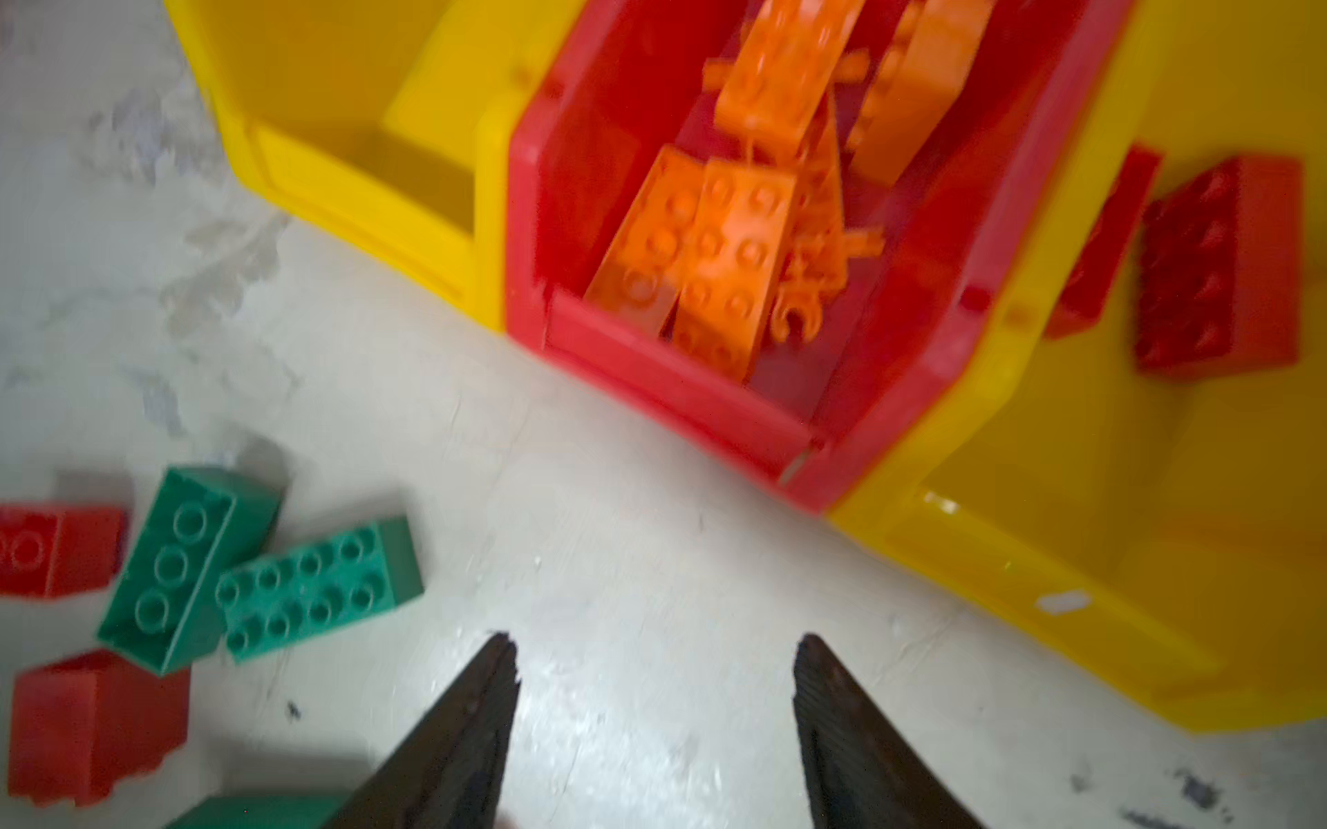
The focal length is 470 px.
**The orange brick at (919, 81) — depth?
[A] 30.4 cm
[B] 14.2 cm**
[B] 14.2 cm

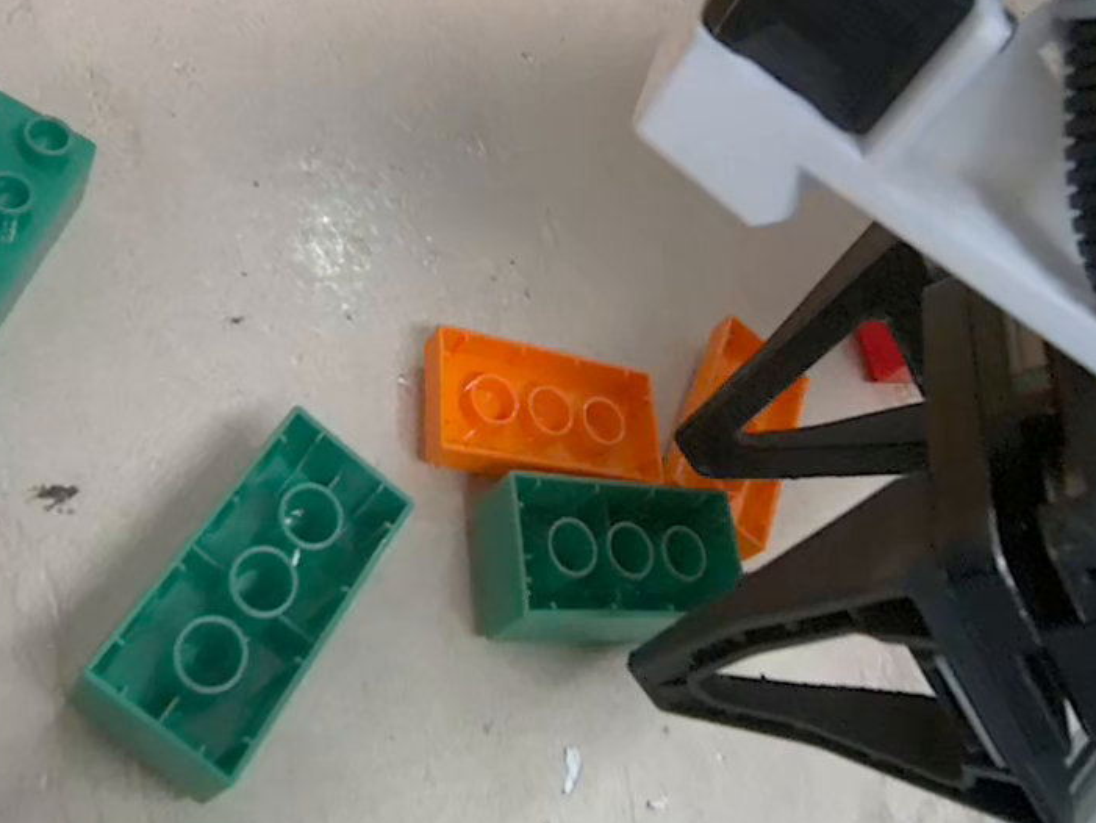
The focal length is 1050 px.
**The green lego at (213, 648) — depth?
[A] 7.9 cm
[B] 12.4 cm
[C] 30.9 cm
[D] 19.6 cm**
[D] 19.6 cm

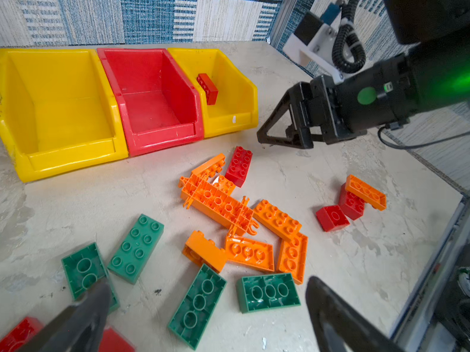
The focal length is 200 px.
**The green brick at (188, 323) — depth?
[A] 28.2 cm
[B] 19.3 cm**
[B] 19.3 cm

